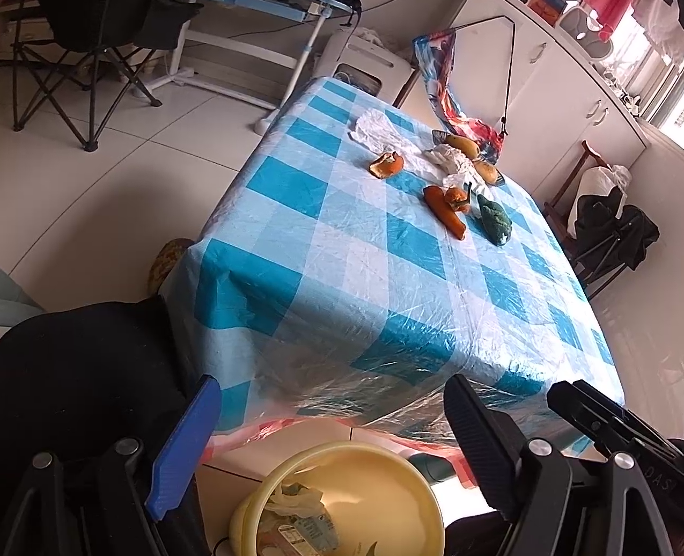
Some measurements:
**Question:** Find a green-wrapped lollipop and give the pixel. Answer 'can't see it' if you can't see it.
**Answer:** can't see it

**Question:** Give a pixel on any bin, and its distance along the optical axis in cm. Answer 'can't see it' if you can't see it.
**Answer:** (359,539), 36.1 cm

